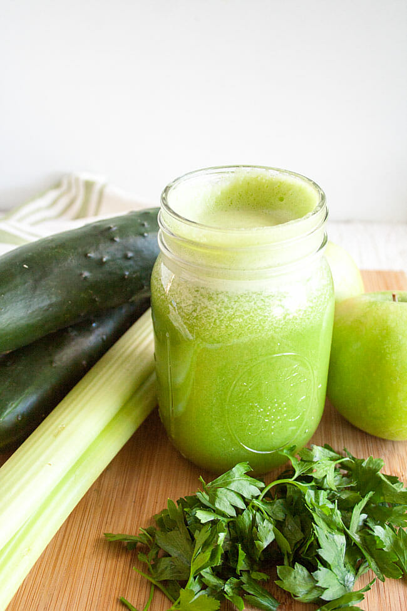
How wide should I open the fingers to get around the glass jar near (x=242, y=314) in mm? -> 75 mm
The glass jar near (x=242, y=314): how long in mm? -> 126 mm
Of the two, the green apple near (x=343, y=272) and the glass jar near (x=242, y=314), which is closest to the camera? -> the glass jar
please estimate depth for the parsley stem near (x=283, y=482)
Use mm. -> 360 mm
